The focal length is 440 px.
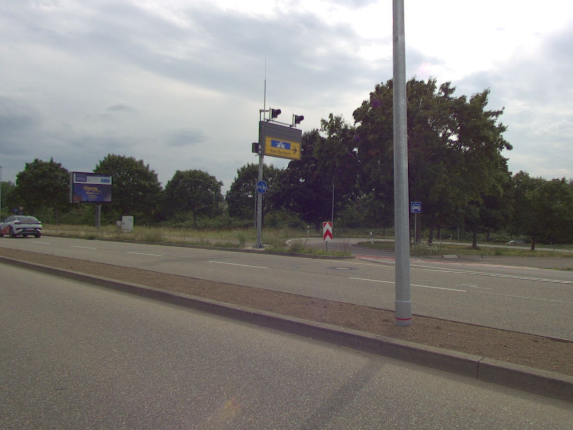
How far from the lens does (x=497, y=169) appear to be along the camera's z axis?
106 feet

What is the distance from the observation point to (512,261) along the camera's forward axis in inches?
776

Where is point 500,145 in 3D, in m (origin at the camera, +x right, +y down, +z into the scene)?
(14.61, -4.58, 28.78)

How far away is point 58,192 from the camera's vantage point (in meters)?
74.6

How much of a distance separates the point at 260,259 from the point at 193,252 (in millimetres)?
5602

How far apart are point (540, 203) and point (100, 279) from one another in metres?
61.4

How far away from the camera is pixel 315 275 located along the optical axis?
11.7m

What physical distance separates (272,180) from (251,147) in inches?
2352

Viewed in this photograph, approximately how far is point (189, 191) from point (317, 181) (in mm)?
25176

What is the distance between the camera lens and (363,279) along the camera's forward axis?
11057mm

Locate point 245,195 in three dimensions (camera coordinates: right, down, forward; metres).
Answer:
(-7.39, -3.47, 79.87)

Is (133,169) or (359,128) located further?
(133,169)

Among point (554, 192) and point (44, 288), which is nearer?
point (44, 288)

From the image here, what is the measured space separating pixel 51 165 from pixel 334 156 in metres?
60.3

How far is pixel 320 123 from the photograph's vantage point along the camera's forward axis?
34461 mm

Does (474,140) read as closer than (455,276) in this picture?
No

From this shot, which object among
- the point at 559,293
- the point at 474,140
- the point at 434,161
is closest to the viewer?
the point at 559,293

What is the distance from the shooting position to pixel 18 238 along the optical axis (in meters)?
31.6

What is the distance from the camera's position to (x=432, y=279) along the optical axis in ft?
36.8

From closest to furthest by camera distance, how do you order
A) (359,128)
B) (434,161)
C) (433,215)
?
(359,128) < (434,161) < (433,215)

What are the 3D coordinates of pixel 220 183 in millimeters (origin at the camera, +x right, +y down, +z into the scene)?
(-11372, -5433, 77082)

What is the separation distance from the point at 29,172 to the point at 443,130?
6945 cm

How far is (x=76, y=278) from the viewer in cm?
1007
